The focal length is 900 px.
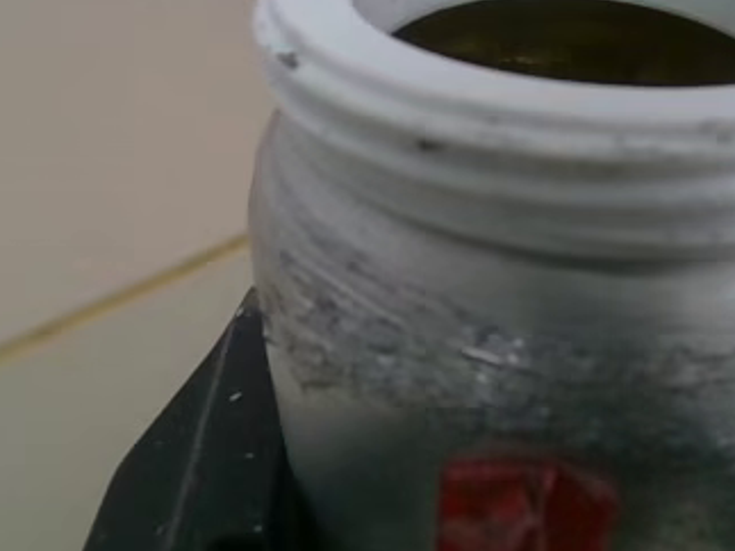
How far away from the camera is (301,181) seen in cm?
5.6

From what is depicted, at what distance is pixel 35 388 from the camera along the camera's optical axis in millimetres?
192

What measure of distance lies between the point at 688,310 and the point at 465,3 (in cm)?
3.0

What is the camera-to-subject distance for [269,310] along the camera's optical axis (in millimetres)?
62

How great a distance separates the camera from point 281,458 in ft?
0.217

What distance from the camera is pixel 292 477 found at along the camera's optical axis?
0.066 meters

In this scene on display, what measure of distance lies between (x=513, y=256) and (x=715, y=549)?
0.93 inches

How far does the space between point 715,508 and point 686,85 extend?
0.032 m

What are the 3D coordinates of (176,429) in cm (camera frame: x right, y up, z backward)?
(-1.4, -1.2, -6.9)

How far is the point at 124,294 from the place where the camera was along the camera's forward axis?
8.33 inches

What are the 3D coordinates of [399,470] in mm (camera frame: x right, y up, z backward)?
(2, -12, -58)

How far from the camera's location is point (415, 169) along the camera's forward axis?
5.1 cm

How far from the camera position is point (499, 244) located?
5.1cm

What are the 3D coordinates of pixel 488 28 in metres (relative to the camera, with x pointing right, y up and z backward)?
(0.009, 0.019, -0.068)

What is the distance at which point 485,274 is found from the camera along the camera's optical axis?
2.04 inches

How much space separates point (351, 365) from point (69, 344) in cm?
15.7
